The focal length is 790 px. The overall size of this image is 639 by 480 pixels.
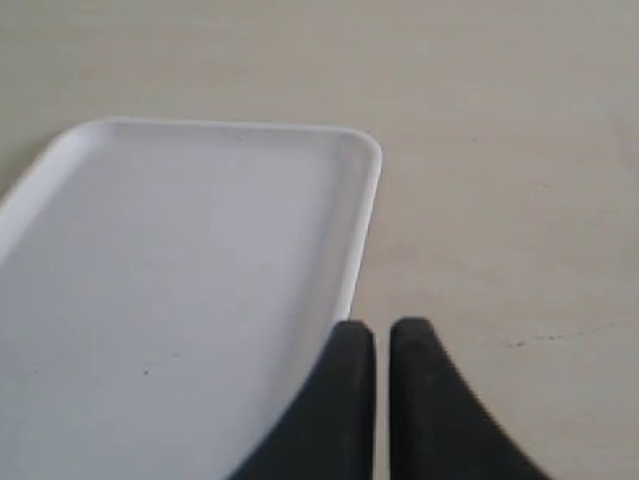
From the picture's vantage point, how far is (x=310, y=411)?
0.091m

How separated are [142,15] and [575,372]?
464 mm

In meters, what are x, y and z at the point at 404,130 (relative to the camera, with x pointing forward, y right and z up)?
(0.490, 0.053, 0.068)

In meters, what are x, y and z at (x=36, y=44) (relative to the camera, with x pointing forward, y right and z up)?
(0.619, -0.215, 0.149)

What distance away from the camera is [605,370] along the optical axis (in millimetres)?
338

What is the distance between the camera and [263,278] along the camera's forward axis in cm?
40.1

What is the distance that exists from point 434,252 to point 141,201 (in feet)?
0.555

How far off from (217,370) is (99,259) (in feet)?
0.340

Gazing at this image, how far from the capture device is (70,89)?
22.10 inches

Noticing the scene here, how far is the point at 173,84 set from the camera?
1.827 feet

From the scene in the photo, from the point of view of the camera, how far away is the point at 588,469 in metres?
0.305

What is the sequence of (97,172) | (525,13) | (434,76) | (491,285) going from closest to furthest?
(491,285) → (97,172) → (434,76) → (525,13)

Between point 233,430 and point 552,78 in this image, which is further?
point 552,78

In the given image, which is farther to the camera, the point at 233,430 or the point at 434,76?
the point at 434,76

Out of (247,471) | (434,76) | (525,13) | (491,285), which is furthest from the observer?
(525,13)

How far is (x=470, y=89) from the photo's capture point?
1.707 feet

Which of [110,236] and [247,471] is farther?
[110,236]

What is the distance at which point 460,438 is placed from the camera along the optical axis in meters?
0.084

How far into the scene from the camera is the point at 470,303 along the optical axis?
0.375 metres

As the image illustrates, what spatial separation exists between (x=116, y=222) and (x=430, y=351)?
36.2 cm

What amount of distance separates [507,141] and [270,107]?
157 millimetres

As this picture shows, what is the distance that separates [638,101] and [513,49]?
0.104m

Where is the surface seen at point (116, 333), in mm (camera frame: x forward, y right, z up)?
(382, -92, -42)
